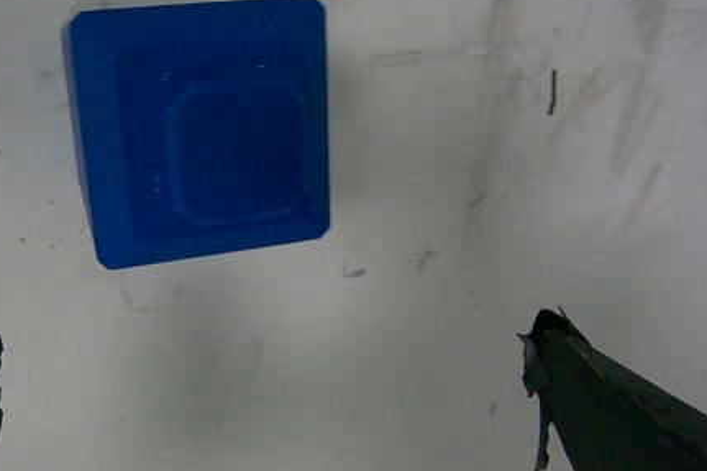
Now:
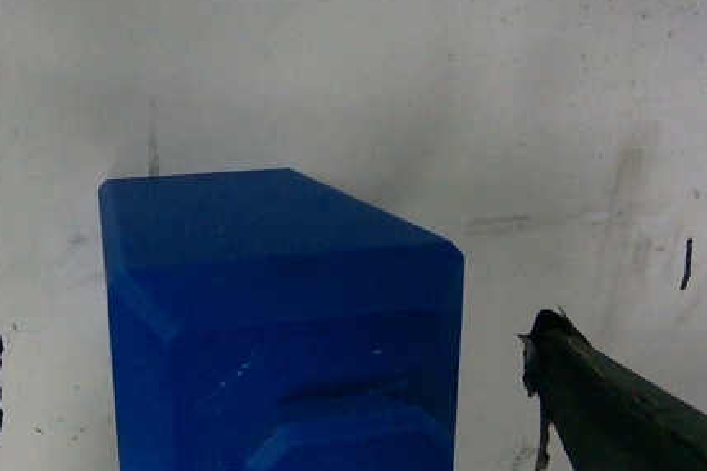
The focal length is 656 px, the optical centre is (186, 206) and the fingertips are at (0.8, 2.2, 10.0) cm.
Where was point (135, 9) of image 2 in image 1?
out of view
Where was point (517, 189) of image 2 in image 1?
[409, 28]
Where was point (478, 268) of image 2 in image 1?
[379, 92]
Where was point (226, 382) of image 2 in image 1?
[156, 86]
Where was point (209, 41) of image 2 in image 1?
out of view
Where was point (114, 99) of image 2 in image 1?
out of view
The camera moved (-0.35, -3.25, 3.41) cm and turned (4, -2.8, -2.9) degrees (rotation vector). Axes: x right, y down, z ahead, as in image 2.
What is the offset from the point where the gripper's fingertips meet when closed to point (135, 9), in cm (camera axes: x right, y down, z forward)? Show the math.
In image 1: out of view, so can't triangulate
Depth by eye ≈ 14.1 cm
Right of the camera = (x - centre x) * depth / focal length = (135 - 186) * 14.1 / 656 = -1.1 cm
Down from the camera = (y - centre y) * depth / focal length = (9 - 206) * 14.1 / 656 = -4.2 cm
Offset = (right, down, depth) - fingertips = (-1.1, -4.2, 14.1) - (0.8, 2.2, 10.0) = (-1.9, -6.4, 4.1) cm
Between the fingers? no
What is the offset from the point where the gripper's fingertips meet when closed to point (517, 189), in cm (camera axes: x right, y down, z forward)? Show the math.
In image 1: (409, 28)
Lens distortion: small
With the camera's turn undone = (409, 28) rotated by (-4, 2.8, 2.9) degrees = (449, 86)
Shift in y = 86 - 189 = -103 px
Pixels from centre = 86 - 206 = -120 px
Depth = (focal length * move down - pixels from centre * move ahead) / shift = (656 * (-3.25) - (-120) * 3.41) / (-103) = (-2132 - (-409.2)) / (-103) = -1722.8 / (-103) = 16.7 cm
Right of the camera = (x - centre x) * depth / focal length = (517 - 186) * 16.7 / 656 = 8.4 cm
Down from the camera = (y - centre y) * depth / focal length = (189 - 206) * 16.7 / 656 = -0.4 cm
Offset = (right, down, depth) - fingertips = (8.4, -0.4, 16.7) - (0.8, 2.2, 10.0) = (7.6, -2.6, 6.7) cm
Between the fingers? no
